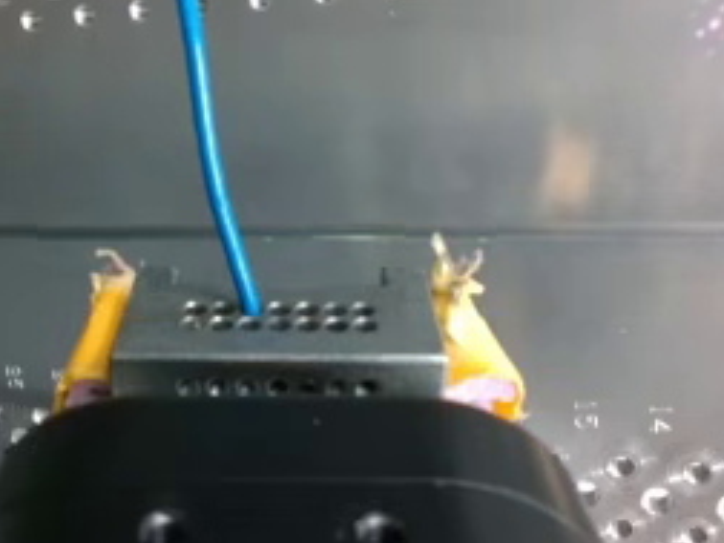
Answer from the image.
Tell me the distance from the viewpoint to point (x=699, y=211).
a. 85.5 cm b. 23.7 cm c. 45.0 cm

b.

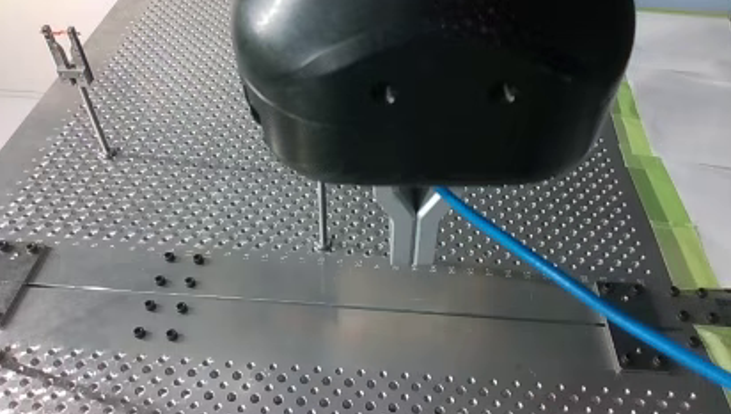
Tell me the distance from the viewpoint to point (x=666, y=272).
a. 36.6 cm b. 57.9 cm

b.

